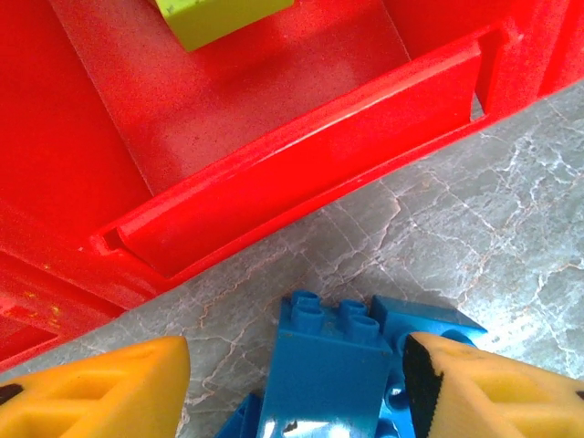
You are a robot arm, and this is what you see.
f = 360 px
- how far away is the blue studded plastic brick at <324, 360> from the camera in this shot
(in millimetres) Number only.
= 93
- The red plastic three-bin tray at <301, 182> is how far from the camera? (in millimetres) Number only.
= 84
- What is the depth value of the grey marbled desk at <474, 229>? (in millimetres) Number only.
= 125
- what is distance between the grey marbled desk at <474, 229> and the blue studded plastic brick at <324, 360>
(in millimetres) Number only.
= 72
- Find the distance between point <343, 221> and the camera. (in millimetres) Number only.
= 125
- If you measured straight from point <137, 289> to the lime-green brick at <220, 14> with a ruler, what would you get? (in millimetres) Number only.
= 68
